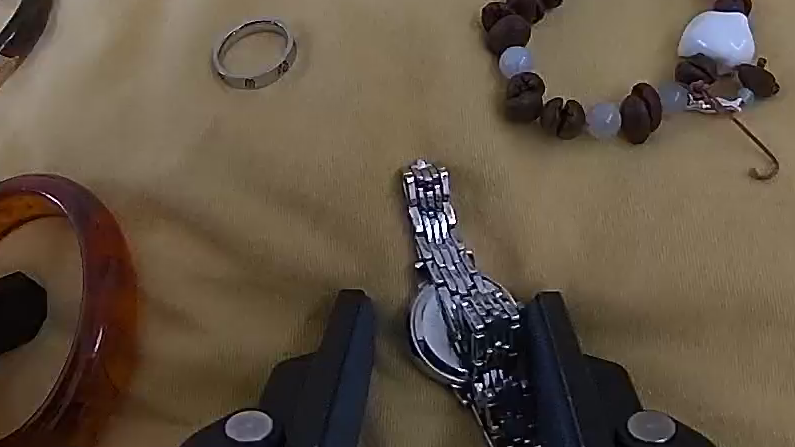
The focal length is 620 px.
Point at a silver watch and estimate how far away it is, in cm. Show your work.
Position in the image: (465, 327)
Opposite edges: (409, 320), (516, 303)
Apparent span = sqrt((516 - 409)**2 + (320 - 303)**2) = 108 px
Real span ~ 1.8 cm
Distance = focal length * real span / apparent span = 620 * 1.8 / 108 = 10.3 cm
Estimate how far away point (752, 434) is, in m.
0.084
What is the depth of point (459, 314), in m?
0.103
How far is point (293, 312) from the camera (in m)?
0.107
